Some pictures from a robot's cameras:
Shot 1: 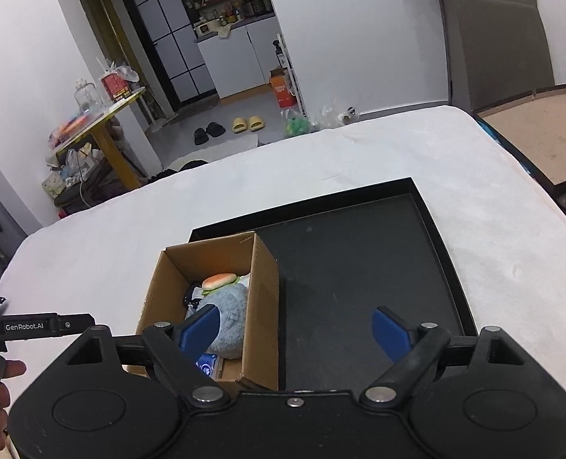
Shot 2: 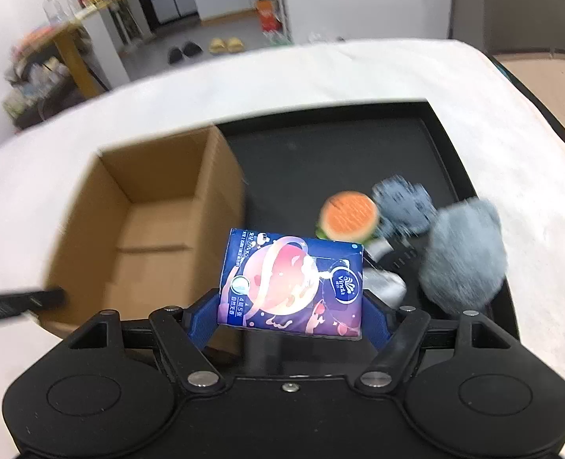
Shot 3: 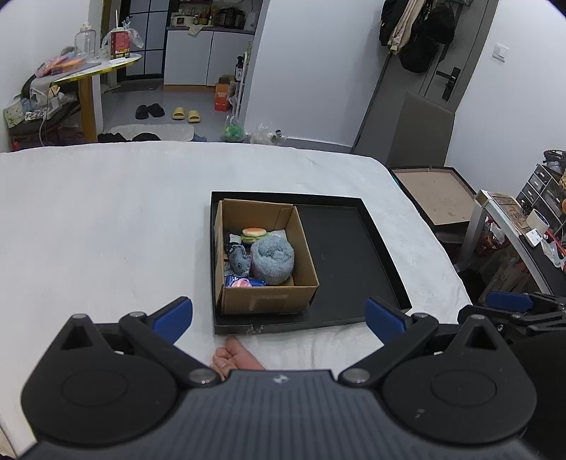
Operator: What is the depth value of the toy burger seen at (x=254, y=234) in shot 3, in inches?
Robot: 19.5 in.
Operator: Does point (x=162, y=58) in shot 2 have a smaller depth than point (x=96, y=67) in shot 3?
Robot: No.
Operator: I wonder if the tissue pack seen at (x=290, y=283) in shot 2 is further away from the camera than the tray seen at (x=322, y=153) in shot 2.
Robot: No.
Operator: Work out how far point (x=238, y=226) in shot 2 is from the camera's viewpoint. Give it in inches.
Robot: 10.1 in.
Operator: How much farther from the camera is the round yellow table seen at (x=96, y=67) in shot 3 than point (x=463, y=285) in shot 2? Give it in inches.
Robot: 20.0 in.
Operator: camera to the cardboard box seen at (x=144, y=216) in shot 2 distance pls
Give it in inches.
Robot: 12.7 in.
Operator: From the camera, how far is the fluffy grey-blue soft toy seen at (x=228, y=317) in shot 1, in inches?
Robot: 12.3 in.
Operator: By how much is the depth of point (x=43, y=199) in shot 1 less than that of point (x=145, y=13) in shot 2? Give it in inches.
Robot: 37.7 in.
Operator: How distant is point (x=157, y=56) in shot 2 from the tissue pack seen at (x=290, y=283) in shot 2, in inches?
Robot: 96.6 in.
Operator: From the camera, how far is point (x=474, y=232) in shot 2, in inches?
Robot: 7.2 in.
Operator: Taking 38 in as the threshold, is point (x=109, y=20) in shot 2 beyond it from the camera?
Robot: Yes.
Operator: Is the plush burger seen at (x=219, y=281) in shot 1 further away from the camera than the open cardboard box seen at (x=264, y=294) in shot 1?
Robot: Yes.
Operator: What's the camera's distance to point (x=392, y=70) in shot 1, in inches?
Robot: 53.8 in.
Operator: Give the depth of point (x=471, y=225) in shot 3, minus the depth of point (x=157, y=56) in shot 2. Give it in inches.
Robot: -48.0 in.
